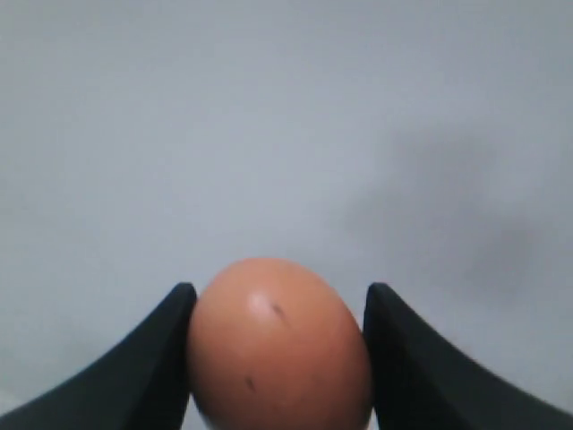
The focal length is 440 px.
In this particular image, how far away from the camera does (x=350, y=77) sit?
1.096ft

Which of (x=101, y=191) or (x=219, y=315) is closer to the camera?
(x=219, y=315)

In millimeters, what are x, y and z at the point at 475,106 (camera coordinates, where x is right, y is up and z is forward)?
(137, 65, 319)

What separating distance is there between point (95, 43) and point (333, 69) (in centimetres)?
18.8

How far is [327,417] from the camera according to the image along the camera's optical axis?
3.33 inches

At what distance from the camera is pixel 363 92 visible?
0.338 m

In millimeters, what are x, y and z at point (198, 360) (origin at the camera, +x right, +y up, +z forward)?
(-18, -33, 91)

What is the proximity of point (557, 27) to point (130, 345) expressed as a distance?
0.324m

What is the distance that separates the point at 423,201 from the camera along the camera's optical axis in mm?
370

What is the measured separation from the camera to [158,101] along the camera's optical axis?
0.365m

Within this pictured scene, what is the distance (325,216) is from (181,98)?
155 millimetres

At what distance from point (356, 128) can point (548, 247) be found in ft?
0.601

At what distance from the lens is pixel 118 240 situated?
0.408 meters

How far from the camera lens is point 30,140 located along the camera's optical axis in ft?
1.242

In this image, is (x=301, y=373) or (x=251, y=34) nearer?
(x=301, y=373)

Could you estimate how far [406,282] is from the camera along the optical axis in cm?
39.9

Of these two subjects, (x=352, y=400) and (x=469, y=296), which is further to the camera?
(x=469, y=296)

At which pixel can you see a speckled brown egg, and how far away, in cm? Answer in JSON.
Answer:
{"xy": [278, 357], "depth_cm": 8.3}
